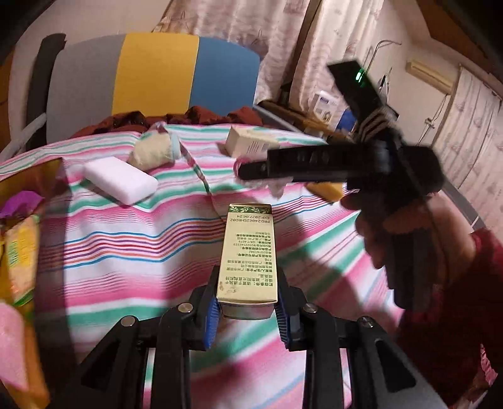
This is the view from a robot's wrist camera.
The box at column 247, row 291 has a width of 3.1 cm.
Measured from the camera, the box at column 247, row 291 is 9.4 cm away.
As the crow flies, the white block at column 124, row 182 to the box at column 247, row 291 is 17.8 cm.
